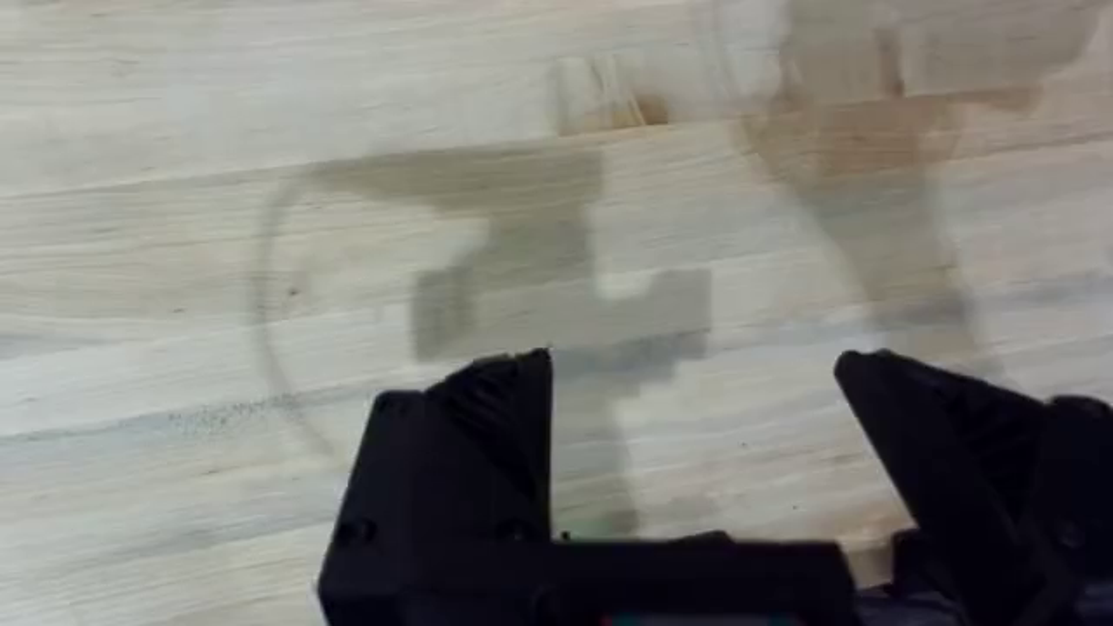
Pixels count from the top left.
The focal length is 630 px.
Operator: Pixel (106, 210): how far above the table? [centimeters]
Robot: about 0.0 cm
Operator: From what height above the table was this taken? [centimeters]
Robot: about 40.9 cm
